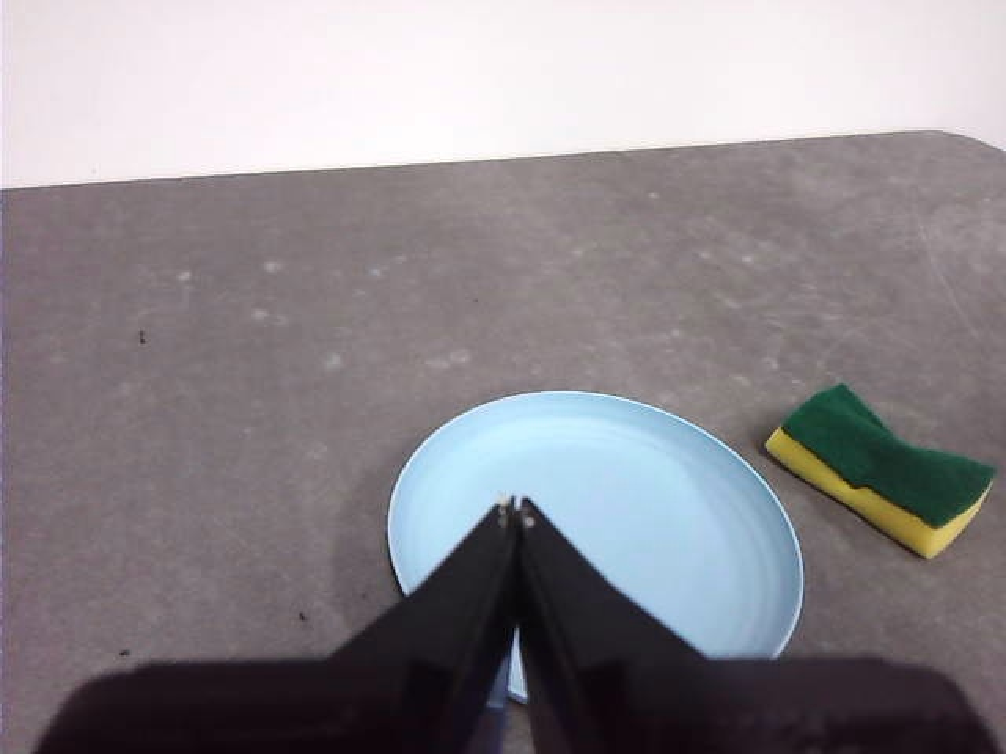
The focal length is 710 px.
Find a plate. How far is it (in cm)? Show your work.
Location: (697, 542)
Edge pixels: (401, 471), (799, 555)
Span in pixels = √((799 - 401)² + (555 - 471)²) = 407 px
Physical span ≈ 20.7 cm
Distance = focal length × physical span / span in pixels = 710 × 20.7 / 407 = 36.1 cm
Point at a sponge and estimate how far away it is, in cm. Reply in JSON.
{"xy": [920, 495], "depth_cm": 37.6}
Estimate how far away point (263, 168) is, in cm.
73.6
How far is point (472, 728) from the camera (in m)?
0.085
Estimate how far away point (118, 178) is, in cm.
69.3
